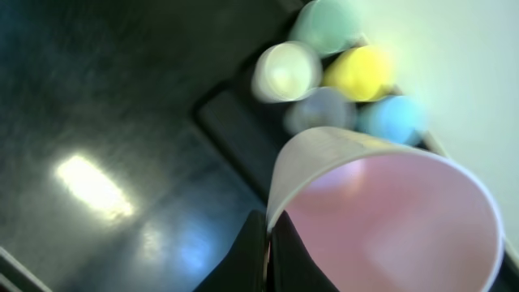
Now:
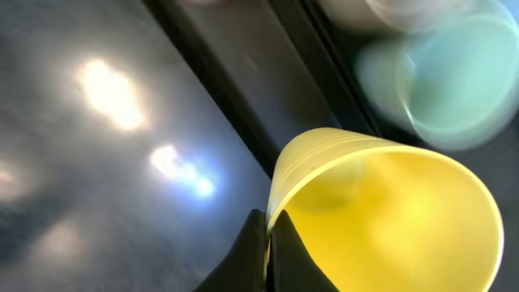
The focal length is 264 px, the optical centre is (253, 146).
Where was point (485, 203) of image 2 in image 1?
on the gripper
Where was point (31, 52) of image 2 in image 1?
[137, 170]
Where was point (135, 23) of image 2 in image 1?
[193, 147]
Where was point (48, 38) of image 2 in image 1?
[147, 162]
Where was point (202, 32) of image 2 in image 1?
[229, 146]
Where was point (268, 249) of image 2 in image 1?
on the gripper
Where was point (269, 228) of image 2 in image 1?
on the gripper
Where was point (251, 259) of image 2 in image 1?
on the gripper
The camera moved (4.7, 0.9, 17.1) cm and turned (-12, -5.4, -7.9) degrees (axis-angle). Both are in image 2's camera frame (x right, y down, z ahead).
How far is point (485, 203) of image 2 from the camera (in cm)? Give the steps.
In image 1: it moves with the camera, so can't triangulate
Depth by eye ~ 8.3 cm
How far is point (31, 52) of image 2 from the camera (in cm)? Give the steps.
In image 1: (137, 170)
Lens distortion: small
With the camera's turn undone = (137, 170) rotated by (12, 5.4, 7.9) degrees = (166, 101)
Disparity in x = 166 - 31 = 135 px
Pixels from centre = 166 - 253 = -87 px
Depth = (focal length * move right - pixels from centre * move ahead) / disparity = (264 * 4.7 - (-87) * 17.1) / 135 = (1240.8 - (-1487.7)) / 135 = 2728.5 / 135 = 20.2 cm
